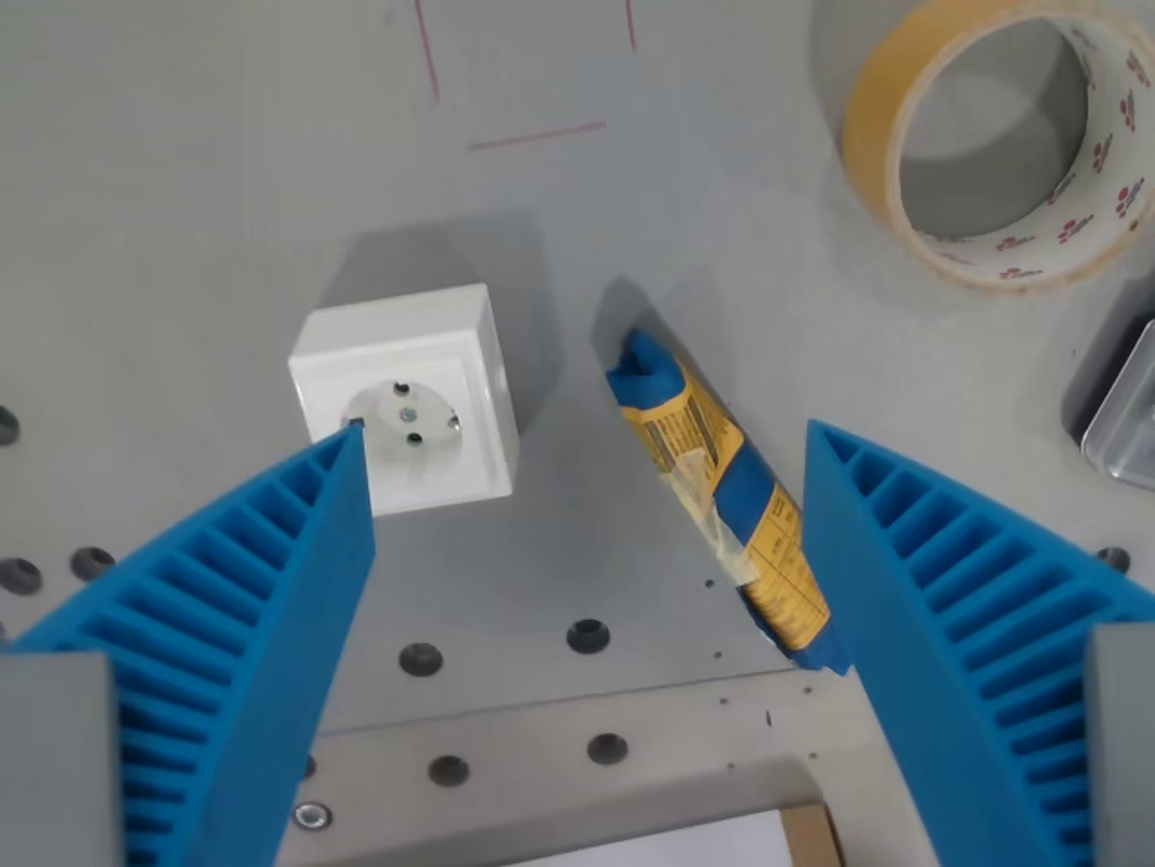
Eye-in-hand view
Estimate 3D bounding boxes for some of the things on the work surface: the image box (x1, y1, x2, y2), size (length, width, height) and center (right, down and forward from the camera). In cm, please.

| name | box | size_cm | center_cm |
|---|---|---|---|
| white power socket | [289, 284, 518, 515] | [6.3, 6.0, 4.9] | [-5.5, -1.4, 37.2] |
| yellow blue snack wrapper | [606, 331, 850, 674] | [14.7, 3.2, 3.8] | [5.9, 2.5, 40.0] |

